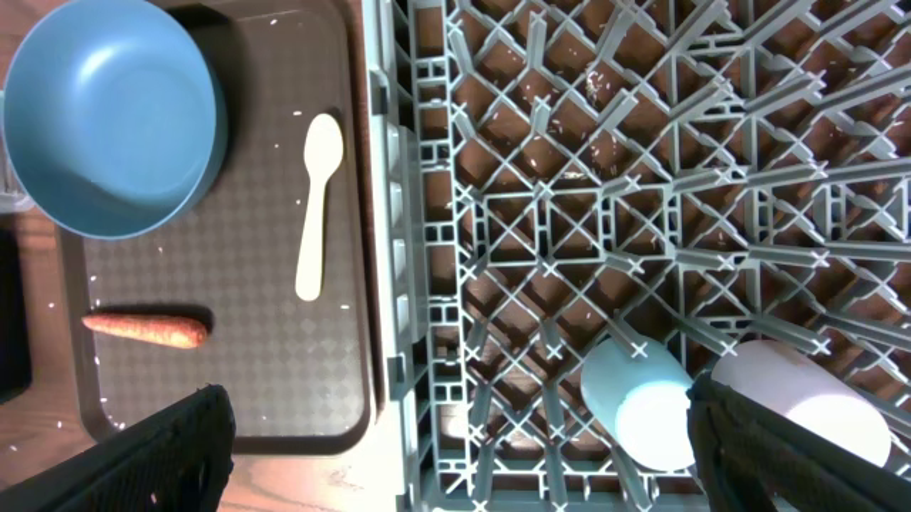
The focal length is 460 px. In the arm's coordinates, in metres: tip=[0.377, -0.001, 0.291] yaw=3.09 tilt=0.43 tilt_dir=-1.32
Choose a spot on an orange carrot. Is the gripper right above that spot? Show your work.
Orange carrot: pixel (172, 332)
Spot straight below the gripper: (499, 289)
Gap right in the image ≈ -0.290 m
Gap up in the image ≈ -0.043 m
Image right, in the arm's axes = (cos(yaw), sin(yaw)) = (cos(3.09), sin(3.09)) = (-0.999, 0.052)
Image up, in the arm's axes = (-sin(yaw), cos(yaw)) = (-0.052, -0.999)
Move = gap right × image right + gap up × image up = -0.290 × (-0.999, 0.052) + (-0.043) × (-0.052, -0.999) = (0.292, 0.028) m
New position = tip + move = (0.377, -0.001) + (0.292, 0.028) = (0.669, 0.027) m
Distance to move = √(0.292² + 0.028²) = 0.293 m
Lined up (within 0.02 m)? 0.293 ≥ 0.02, so no
